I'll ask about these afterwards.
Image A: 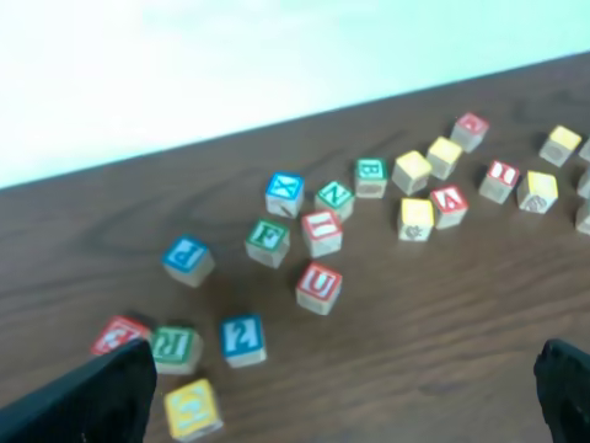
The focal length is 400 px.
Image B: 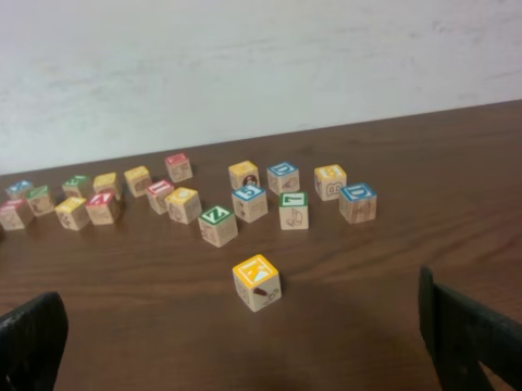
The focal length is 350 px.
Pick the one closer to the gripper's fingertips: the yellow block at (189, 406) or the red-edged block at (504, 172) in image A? The yellow block.
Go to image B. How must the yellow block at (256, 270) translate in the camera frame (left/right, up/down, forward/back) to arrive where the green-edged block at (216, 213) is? Left by 0.038 meters / up by 0.045 meters / forward by 0.081 meters.
